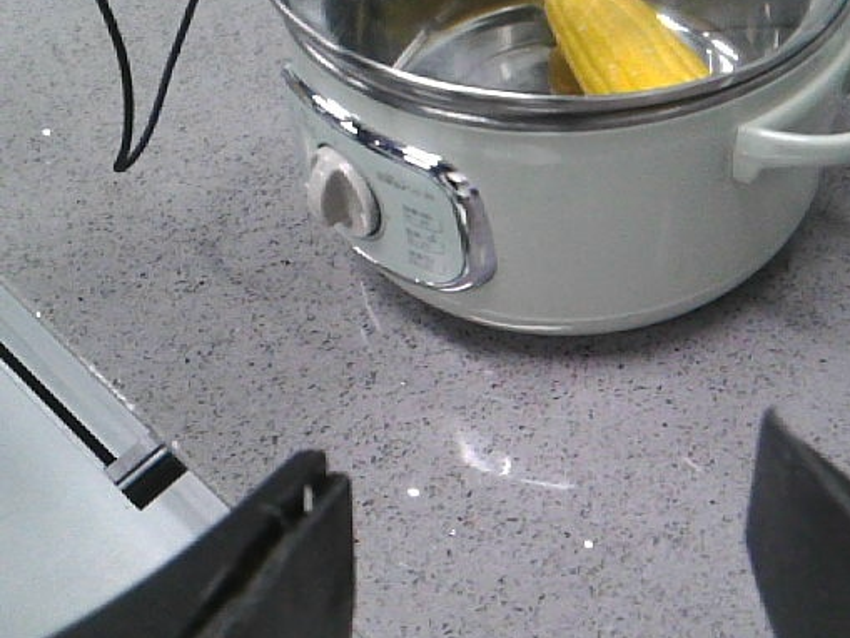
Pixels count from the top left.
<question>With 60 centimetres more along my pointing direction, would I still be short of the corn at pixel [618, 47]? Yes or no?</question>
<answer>no</answer>
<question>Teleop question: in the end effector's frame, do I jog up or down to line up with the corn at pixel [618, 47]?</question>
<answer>up</answer>
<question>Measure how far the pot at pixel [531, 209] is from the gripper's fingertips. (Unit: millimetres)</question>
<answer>186 millimetres</answer>
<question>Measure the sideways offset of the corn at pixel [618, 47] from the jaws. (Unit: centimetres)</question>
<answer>3.5 centimetres right</answer>
